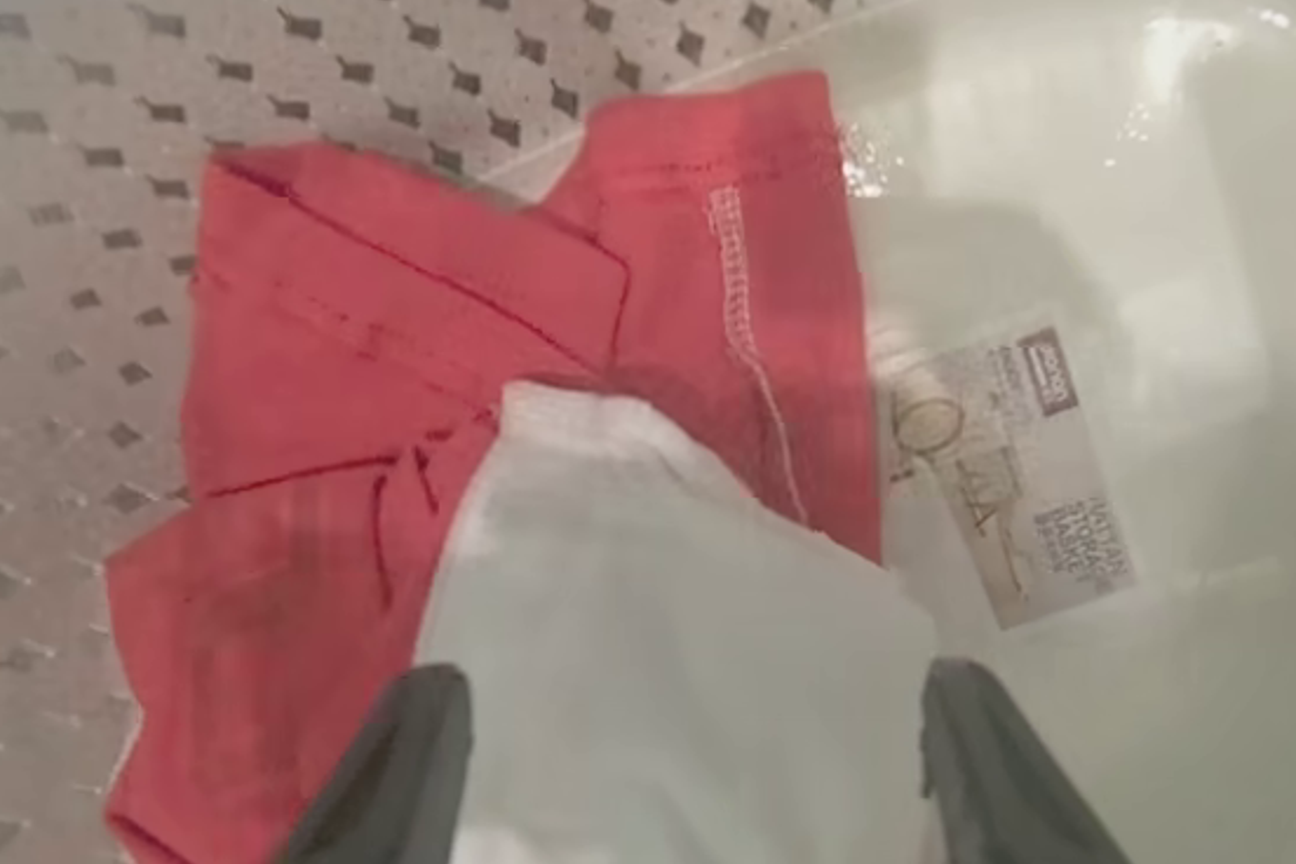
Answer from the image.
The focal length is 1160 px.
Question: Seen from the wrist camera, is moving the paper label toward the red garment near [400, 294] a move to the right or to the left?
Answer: left

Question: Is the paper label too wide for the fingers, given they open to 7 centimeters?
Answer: no

